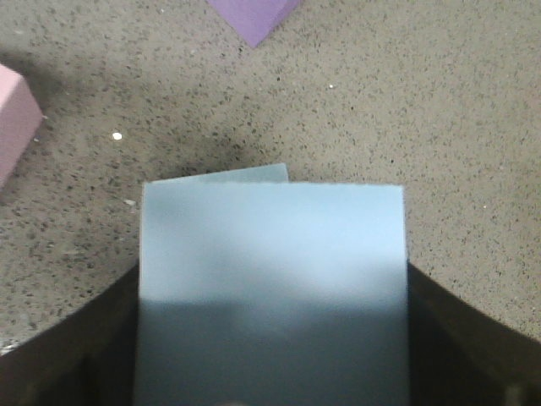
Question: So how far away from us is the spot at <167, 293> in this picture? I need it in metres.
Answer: 0.092 m

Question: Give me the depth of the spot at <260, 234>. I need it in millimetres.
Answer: 94 mm

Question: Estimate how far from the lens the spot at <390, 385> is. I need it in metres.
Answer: 0.091 m

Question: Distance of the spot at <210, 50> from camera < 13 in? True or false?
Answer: True

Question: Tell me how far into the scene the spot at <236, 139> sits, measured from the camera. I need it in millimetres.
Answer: 247 mm

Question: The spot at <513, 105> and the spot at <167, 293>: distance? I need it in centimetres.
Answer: 33.5 cm

